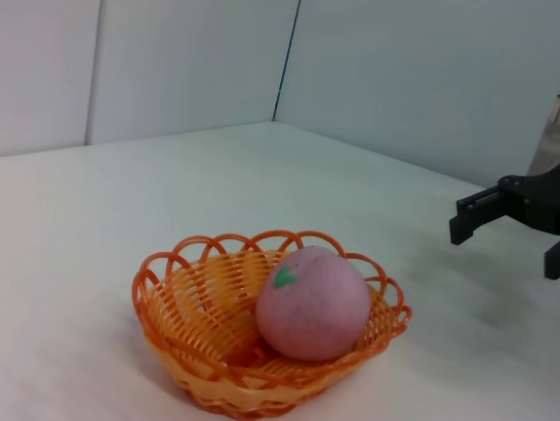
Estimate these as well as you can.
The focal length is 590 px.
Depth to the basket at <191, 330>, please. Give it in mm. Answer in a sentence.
From where the picture was taken, the basket at <191, 330> is about 303 millimeters away.
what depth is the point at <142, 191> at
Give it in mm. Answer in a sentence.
Looking through the camera, the point at <142, 191> is about 505 millimeters away.
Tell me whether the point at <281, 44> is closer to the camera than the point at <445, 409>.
no
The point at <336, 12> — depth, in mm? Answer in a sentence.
The point at <336, 12> appears at a camera distance of 824 millimeters.
